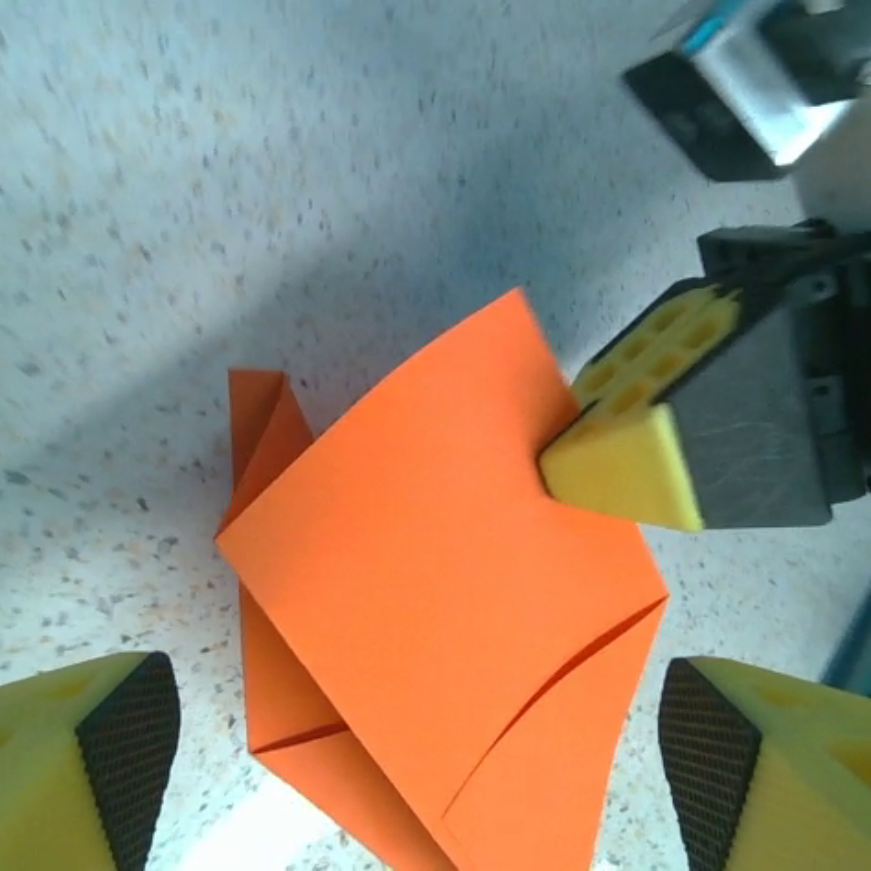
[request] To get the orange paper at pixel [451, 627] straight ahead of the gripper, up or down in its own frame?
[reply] down
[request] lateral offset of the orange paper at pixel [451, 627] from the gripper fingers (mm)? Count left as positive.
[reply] -8
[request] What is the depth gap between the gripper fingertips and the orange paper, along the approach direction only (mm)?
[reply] 70
